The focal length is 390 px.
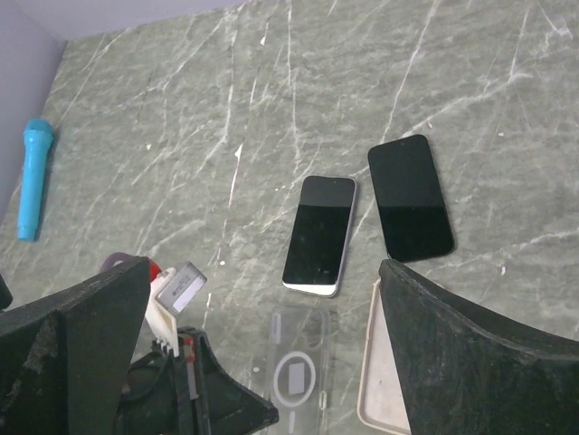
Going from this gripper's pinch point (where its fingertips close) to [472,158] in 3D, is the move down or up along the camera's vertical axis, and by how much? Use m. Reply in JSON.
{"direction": "up", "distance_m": 0.085}

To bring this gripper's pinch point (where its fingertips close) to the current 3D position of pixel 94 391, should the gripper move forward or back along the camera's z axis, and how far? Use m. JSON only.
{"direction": "back", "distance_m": 0.045}

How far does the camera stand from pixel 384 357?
16.36 inches

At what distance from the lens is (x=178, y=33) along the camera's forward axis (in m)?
0.707

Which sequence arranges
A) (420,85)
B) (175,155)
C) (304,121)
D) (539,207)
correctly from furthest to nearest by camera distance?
(175,155)
(304,121)
(420,85)
(539,207)

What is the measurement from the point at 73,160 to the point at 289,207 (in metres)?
0.452

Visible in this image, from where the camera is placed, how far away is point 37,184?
69.8cm

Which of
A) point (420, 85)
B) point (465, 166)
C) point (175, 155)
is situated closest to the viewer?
point (465, 166)

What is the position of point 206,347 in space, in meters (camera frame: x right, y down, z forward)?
(-0.071, 0.110, 0.331)

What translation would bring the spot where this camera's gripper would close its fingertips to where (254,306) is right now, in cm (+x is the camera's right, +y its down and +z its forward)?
(-3.4, 9.3, 34.0)

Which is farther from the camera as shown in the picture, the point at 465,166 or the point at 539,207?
the point at 465,166

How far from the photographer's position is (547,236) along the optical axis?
1.300ft

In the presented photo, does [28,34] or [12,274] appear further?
[28,34]

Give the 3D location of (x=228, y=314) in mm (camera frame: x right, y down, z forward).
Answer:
(-78, 123, 499)

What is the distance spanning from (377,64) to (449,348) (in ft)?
1.663

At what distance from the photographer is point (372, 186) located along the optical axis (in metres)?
0.481

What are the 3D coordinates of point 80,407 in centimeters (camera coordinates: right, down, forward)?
(-5.3, 4.8, 9.7)

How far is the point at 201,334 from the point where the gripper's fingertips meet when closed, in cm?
20.8

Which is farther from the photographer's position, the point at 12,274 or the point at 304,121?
the point at 12,274

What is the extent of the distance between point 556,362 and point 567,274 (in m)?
0.400

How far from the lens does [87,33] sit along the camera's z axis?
82.2 cm

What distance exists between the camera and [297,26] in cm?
60.5

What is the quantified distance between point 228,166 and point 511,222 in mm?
365

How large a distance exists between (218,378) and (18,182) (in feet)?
2.306

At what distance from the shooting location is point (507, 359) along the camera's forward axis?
66mm

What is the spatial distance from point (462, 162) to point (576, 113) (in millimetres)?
122

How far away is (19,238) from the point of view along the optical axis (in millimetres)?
665
